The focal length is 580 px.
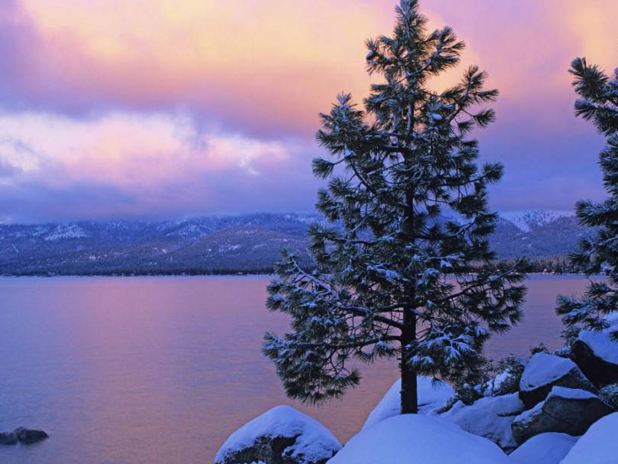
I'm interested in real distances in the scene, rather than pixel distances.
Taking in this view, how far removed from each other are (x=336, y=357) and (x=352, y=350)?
0.85 meters

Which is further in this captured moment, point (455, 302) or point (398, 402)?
point (398, 402)

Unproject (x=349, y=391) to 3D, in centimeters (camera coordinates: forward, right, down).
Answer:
(3690, 248, 1016)

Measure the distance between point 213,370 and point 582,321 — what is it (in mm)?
33639

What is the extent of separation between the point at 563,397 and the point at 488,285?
3586 millimetres

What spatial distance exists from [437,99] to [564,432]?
31.3 ft

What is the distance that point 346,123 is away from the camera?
51.1ft

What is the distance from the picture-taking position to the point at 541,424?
53.7ft

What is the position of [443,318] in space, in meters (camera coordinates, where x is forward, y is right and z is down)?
(15.96, 3.60, 2.36)

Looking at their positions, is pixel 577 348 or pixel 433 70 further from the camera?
pixel 577 348

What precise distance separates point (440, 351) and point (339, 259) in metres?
3.46

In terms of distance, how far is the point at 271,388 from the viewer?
38953 mm

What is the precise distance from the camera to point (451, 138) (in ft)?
52.6

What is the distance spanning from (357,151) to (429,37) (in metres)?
3.79

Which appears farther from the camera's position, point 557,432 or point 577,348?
point 577,348

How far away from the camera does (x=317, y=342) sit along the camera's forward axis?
1562 cm

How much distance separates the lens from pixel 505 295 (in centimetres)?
1612

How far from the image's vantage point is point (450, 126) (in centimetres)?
1620

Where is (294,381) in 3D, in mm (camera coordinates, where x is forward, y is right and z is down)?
(16116, -425, 4196)

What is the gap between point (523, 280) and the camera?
16188 mm

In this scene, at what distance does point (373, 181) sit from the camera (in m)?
15.8
